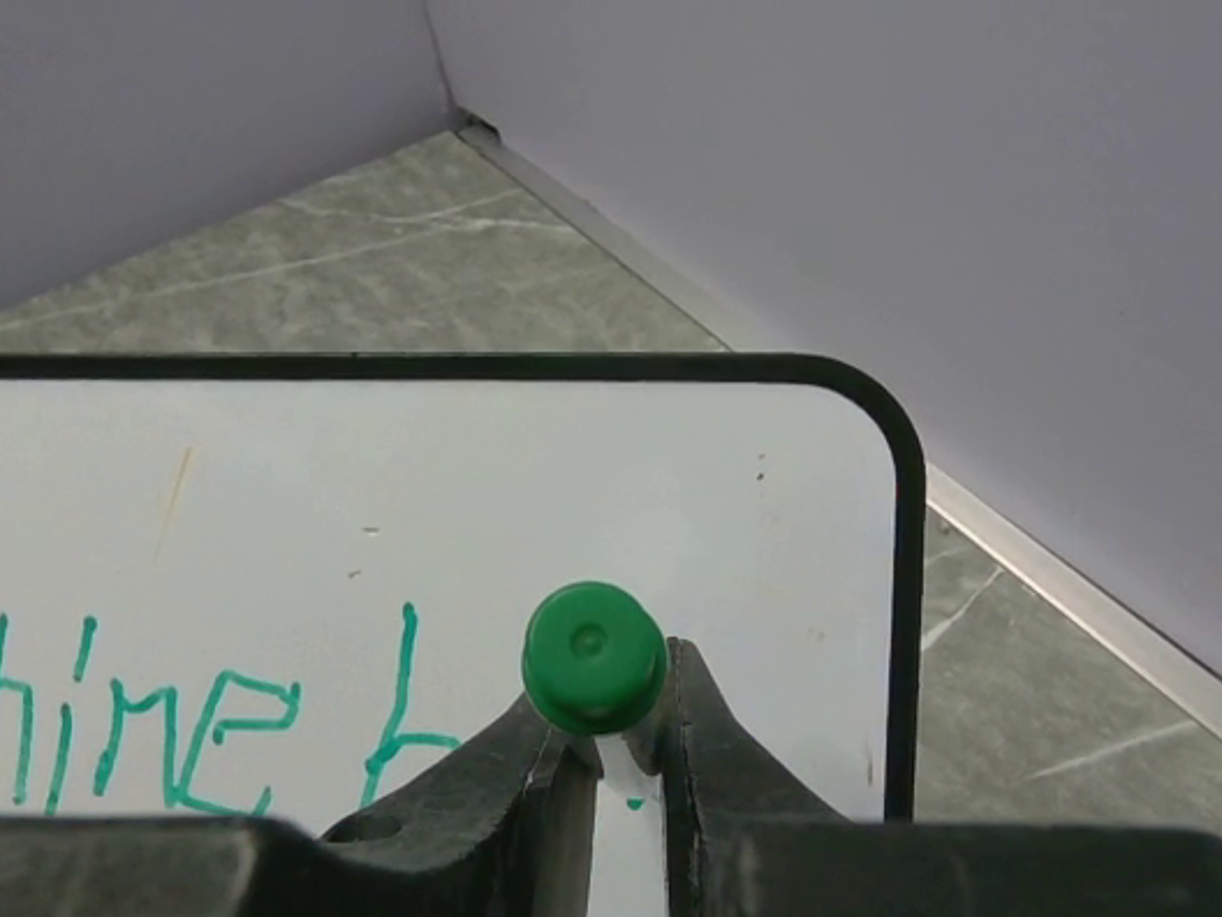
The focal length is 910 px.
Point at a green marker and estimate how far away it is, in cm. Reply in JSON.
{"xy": [595, 658], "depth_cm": 9.5}
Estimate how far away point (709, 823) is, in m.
0.078
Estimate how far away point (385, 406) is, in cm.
19.9
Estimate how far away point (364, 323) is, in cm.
53.6
